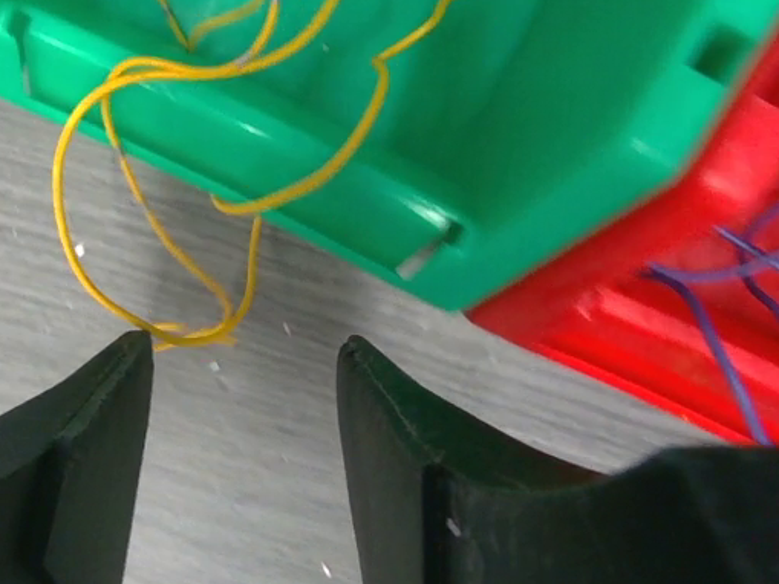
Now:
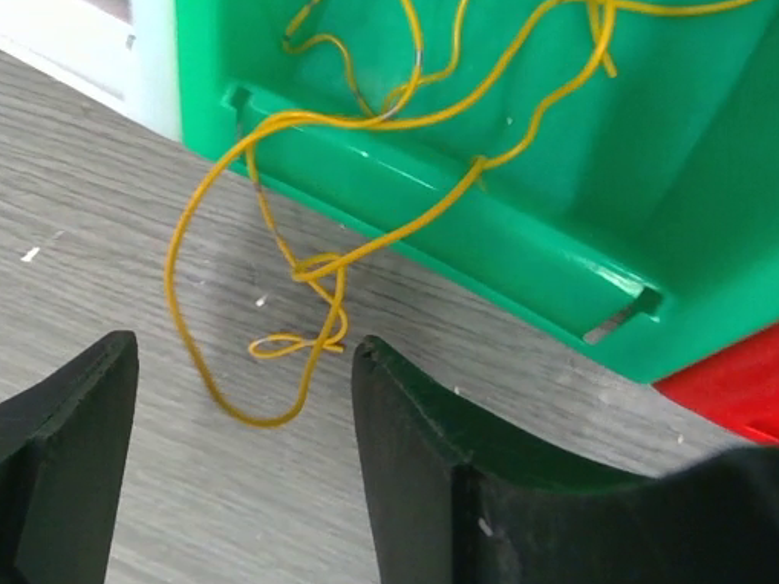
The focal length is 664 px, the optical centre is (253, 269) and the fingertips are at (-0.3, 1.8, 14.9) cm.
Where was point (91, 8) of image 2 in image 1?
out of view
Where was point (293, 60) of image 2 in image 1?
out of view
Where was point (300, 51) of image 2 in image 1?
out of view
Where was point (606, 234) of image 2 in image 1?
[417, 168]
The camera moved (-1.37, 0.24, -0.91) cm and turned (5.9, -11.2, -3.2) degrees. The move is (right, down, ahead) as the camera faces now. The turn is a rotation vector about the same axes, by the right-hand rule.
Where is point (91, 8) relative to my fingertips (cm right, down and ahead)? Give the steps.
Same point in image 1: out of view, so can't triangulate
Depth by eye ≈ 15.3 cm
Right of the camera = (x - centre x) * depth / focal length = (91 - 253) * 15.3 / 664 = -3.7 cm
Down from the camera = (y - centre y) * depth / focal length = (8 - 269) * 15.3 / 664 = -6.0 cm
From the fingertips = (right, down, depth) - fingertips = (-3.7, -6.0, 15.3) - (-0.3, 1.8, 14.9) = (-3.4, -7.8, 0.4) cm
Between the fingers? no
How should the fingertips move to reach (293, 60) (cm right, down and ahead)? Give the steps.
Same point in image 1: out of view, so can't triangulate
Depth by eye ≈ 16.4 cm
Right of the camera = (x - centre x) * depth / focal length = (293 - 253) * 16.4 / 664 = 1.0 cm
Down from the camera = (y - centre y) * depth / focal length = (60 - 269) * 16.4 / 664 = -5.2 cm
From the fingertips = (right, down, depth) - fingertips = (1.0, -5.2, 16.4) - (-0.3, 1.8, 14.9) = (1.3, -7.0, 1.5) cm
Between the fingers? no
